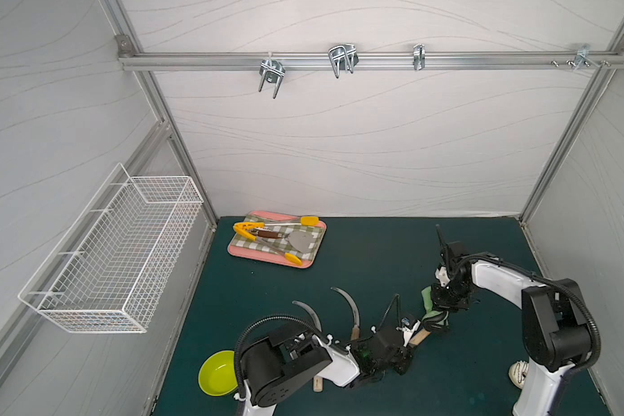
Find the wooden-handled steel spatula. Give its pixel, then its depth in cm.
(302, 241), 115.2 cm
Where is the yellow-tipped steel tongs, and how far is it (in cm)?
(311, 221), 121.1 cm
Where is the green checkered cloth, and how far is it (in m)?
(270, 233), 1.171 m
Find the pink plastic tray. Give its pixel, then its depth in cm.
(292, 240), 114.5 cm
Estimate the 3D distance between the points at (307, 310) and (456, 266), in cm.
46.5
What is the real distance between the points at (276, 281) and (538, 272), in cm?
87.6
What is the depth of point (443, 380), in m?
0.858
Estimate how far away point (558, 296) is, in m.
0.573
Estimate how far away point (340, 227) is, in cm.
120.4
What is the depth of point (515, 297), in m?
0.599
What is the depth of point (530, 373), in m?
0.603
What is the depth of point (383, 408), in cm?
81.9
